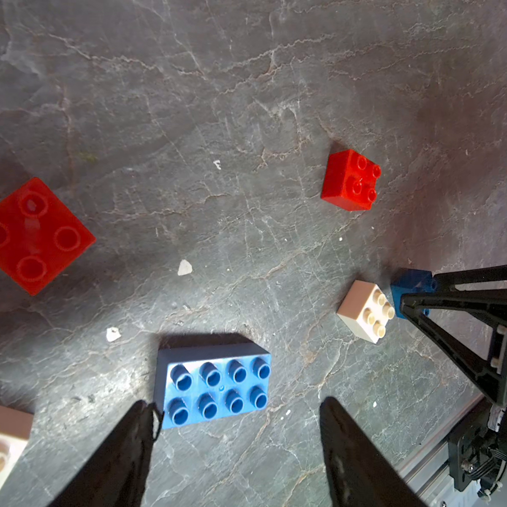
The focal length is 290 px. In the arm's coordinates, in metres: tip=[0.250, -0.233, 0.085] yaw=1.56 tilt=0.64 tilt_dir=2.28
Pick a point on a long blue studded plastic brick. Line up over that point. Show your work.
Long blue studded plastic brick: pixel (211, 382)
Going straight down, the gripper lands at: (174, 344)
Gap right in the picture ≈ 0.015 m
Gap up in the picture ≈ -0.017 m
Picture right, in the arm's axes = (cos(yaw), sin(yaw)) = (cos(1.56), sin(1.56)) = (0.011, 1.000)
Picture up, in the arm's axes = (-sin(yaw), cos(yaw)) = (-1.000, 0.011)
Move = gap right × picture right + gap up × picture up = 0.015 × (0.011, 1.000) + (-0.017) × (-1.000, 0.011) = (0.017, 0.015) m
New position = tip + move = (0.250, -0.233) + (0.017, 0.015) = (0.267, -0.218) m
Distance to move = √(0.017² + 0.015²) = 0.023 m
Lined up before moving (within 0.02 m)? 0.023 ≥ 0.02, so no
